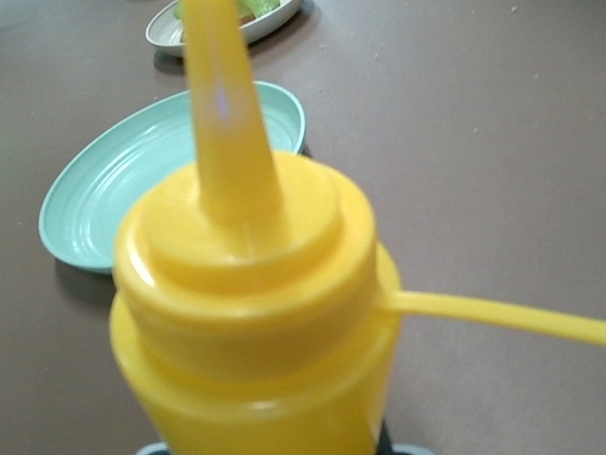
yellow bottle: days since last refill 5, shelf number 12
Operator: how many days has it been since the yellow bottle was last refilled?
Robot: 5 days
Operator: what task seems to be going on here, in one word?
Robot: squeezing
Operator: So how far is the yellow tether near (x=544, y=323) from point (x=348, y=37) (centimetres)? Just the number.
Robot: 35.4
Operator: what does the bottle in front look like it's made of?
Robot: soft plastic
Operator: Tell me the distance from the camera to point (x=381, y=318). Report lengths in centimetres. Just the number.
Robot: 7.4
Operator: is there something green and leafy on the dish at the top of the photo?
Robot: yes, there's something green and leafy on it.
Operator: Please report the distance between the lens and the yellow tether near (x=544, y=323). Report lengths in centimetres. Just the number.
Robot: 19.2
